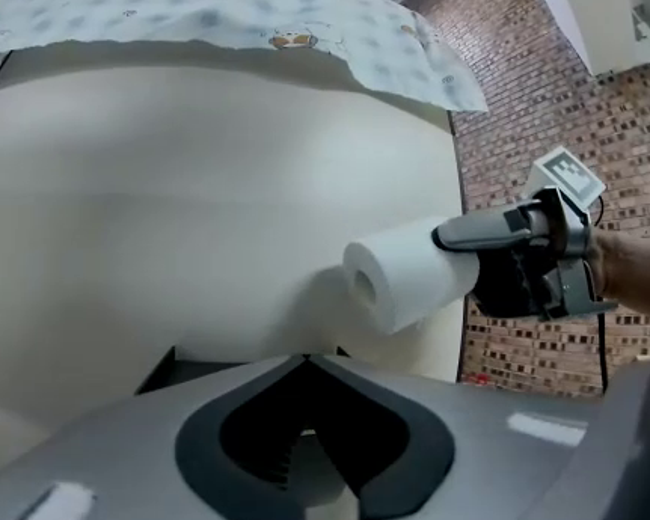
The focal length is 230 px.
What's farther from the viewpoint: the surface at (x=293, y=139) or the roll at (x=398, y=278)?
the surface at (x=293, y=139)
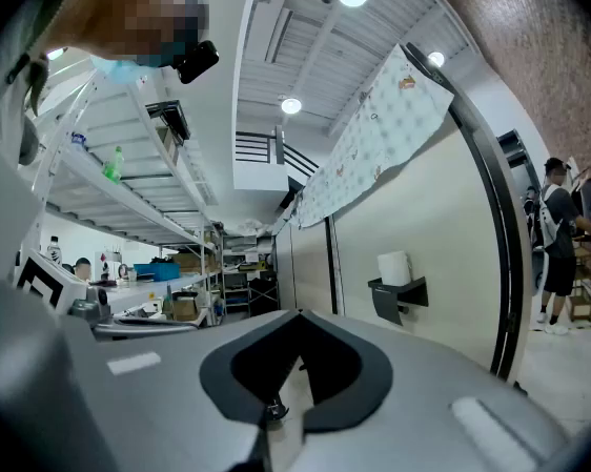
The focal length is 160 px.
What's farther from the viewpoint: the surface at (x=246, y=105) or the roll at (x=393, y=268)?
the surface at (x=246, y=105)
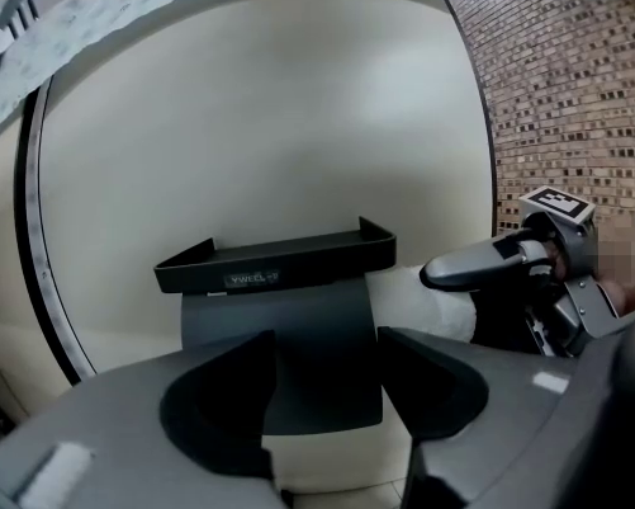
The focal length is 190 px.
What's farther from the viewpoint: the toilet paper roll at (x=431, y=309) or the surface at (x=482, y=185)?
the surface at (x=482, y=185)
